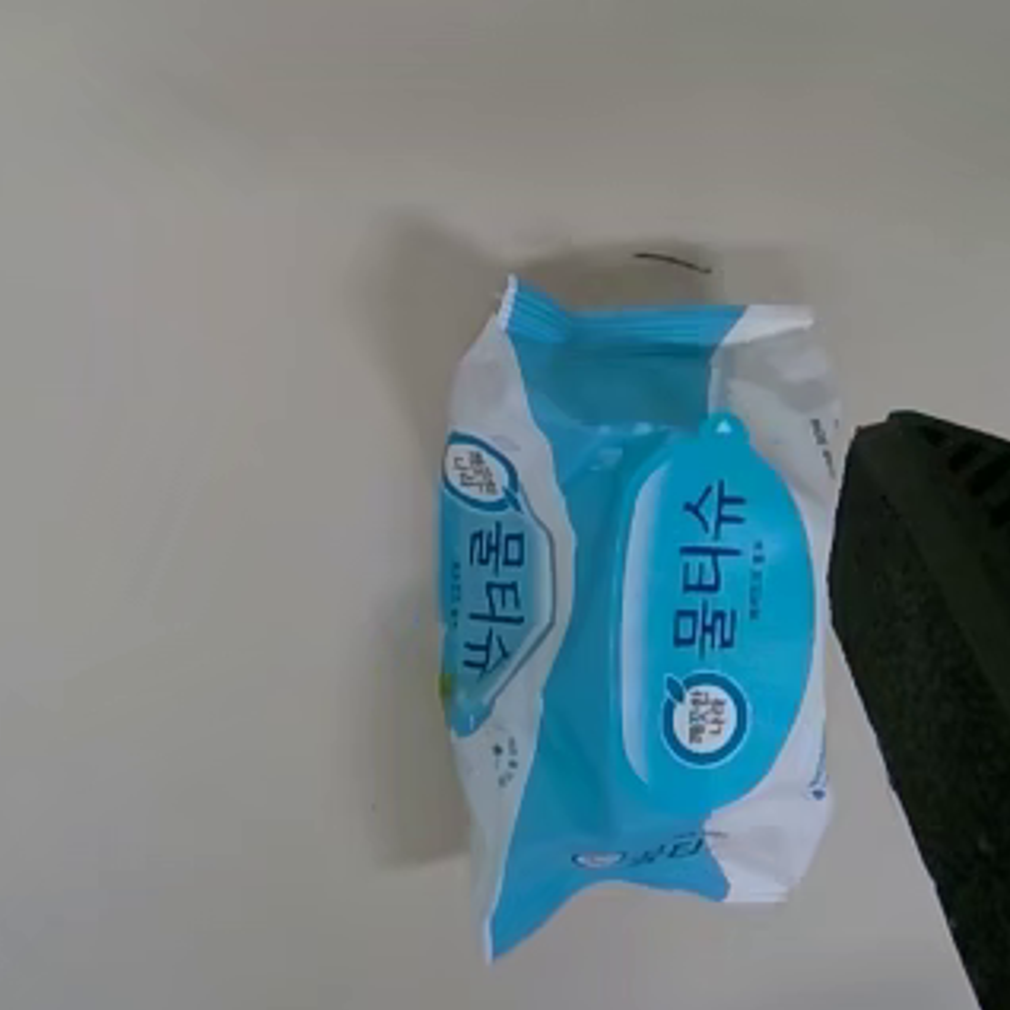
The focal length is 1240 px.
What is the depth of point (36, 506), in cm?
26.2
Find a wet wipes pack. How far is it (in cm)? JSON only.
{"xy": [643, 455], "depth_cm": 25.3}
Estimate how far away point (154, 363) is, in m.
0.272
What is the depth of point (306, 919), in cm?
27.9
